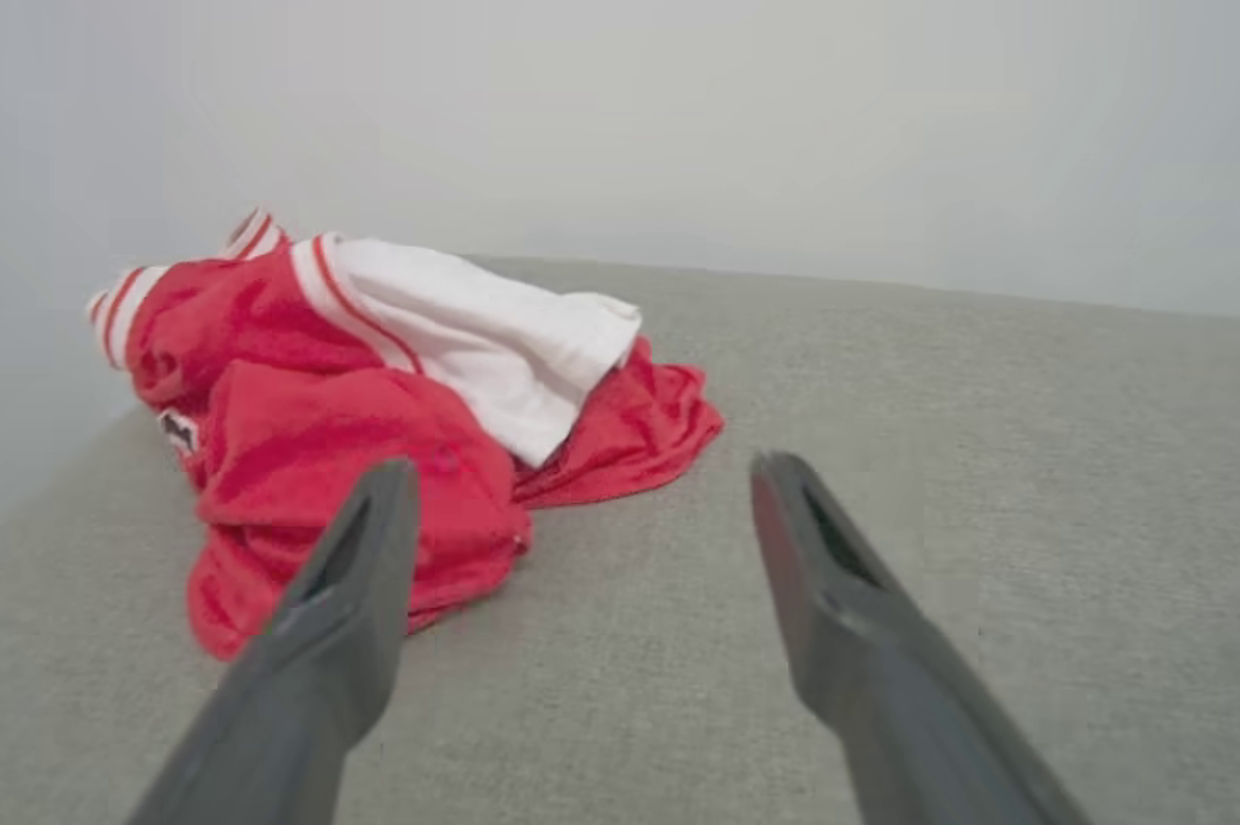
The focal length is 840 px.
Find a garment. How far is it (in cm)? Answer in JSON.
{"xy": [396, 411], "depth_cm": 26.8}
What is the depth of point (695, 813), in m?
0.219
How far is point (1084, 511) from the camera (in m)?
0.301
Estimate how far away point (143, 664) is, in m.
0.270
